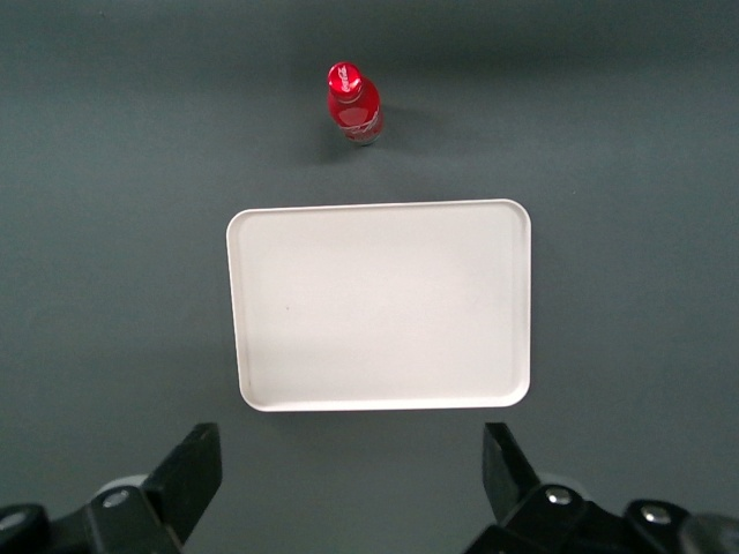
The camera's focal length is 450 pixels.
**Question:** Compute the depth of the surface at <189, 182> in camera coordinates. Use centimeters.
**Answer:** roughly 55.6 centimeters

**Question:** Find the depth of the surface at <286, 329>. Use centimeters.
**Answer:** roughly 57.2 centimeters

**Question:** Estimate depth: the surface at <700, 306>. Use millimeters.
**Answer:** roughly 552 millimeters

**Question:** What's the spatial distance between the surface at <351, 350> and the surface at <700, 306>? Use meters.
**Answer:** roughly 0.442 meters

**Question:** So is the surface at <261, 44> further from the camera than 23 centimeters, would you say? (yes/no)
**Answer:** yes

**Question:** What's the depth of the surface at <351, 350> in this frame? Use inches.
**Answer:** roughly 22.5 inches

